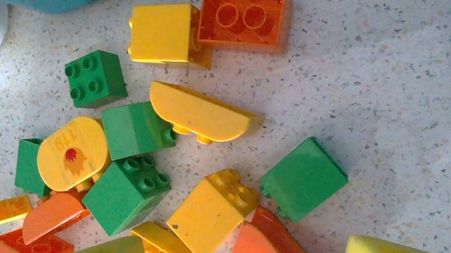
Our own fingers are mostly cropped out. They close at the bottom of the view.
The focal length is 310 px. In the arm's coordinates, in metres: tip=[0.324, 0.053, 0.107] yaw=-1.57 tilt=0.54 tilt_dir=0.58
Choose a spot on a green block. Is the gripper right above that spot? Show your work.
Green block: pixel (306, 176)
Going straight down, the gripper lands at: (289, 198)
Gap right in the picture ~ 0.010 m
Gap up in the picture ~ 0.012 m
Picture right, in the arm's axes = (cos(yaw), sin(yaw)) = (cos(-1.57), sin(-1.57)) = (0.001, -1.000)
Picture up, in the arm's axes = (-sin(yaw), cos(yaw)) = (1.000, 0.001)
Move = gap right * picture right + gap up * picture up = 0.010 * (0.001, -1.000) + 0.012 * (1.000, 0.001) = (0.012, -0.010) m
Goal = tip + move = (0.324, 0.053) + (0.012, -0.010) = (0.336, 0.043) m
Length of the move = sqrt(0.012**2 + (-0.010)**2) = 0.016 m
Lined up (within 0.02 m)? 0.016 < 0.02, so yes
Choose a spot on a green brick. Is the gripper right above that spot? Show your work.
Green brick: pixel (130, 189)
Going straight down, the gripper lands at: (289, 198)
Gap right in the picture ~ -0.093 m
Gap up in the picture ~ 0.003 m
Picture right, in the arm's axes = (cos(yaw), sin(yaw)) = (cos(-1.57), sin(-1.57)) = (0.001, -1.000)
Picture up, in the arm's axes = (-sin(yaw), cos(yaw)) = (1.000, 0.001)
Move = gap right * picture right + gap up * picture up = -0.093 * (0.001, -1.000) + 0.003 * (1.000, 0.001) = (0.003, 0.093) m
Goal = tip + move = (0.324, 0.053) + (0.003, 0.093) = (0.327, 0.146) m
Length of the move = sqrt(0.003**2 + 0.093**2) = 0.093 m
Lined up (within 0.02 m)? 0.093 >= 0.02, so no
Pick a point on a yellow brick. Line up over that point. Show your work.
Yellow brick: pixel (164, 28)
Going straight down, the gripper lands at: (289, 198)
Gap right in the picture ~ -0.066 m
Gap up in the picture ~ 0.096 m
Picture right, in the arm's axes = (cos(yaw), sin(yaw)) = (cos(-1.57), sin(-1.57)) = (0.001, -1.000)
Picture up, in the arm's axes = (-sin(yaw), cos(yaw)) = (1.000, 0.001)
Move = gap right * picture right + gap up * picture up = -0.066 * (0.001, -1.000) + 0.096 * (1.000, 0.001) = (0.096, 0.066) m
Goal = tip + move = (0.324, 0.053) + (0.096, 0.066) = (0.420, 0.119) m
Length of the move = sqrt(0.096**2 + 0.066**2) = 0.116 m
Lined up already (within 0.02 m)? 0.116 >= 0.02, so no
